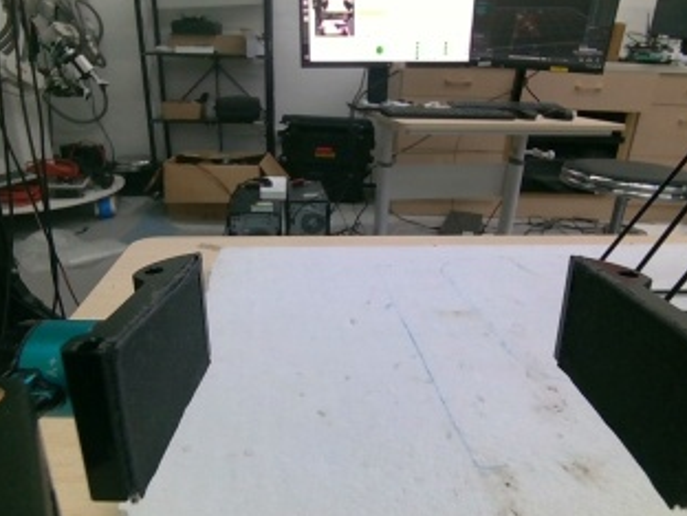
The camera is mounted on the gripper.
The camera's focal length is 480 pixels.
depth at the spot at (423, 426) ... 22 cm.
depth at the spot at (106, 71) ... 291 cm.
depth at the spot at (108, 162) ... 294 cm.
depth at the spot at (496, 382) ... 25 cm.
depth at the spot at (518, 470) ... 20 cm.
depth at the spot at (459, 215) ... 263 cm.
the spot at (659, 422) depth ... 8 cm.
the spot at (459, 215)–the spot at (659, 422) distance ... 263 cm.
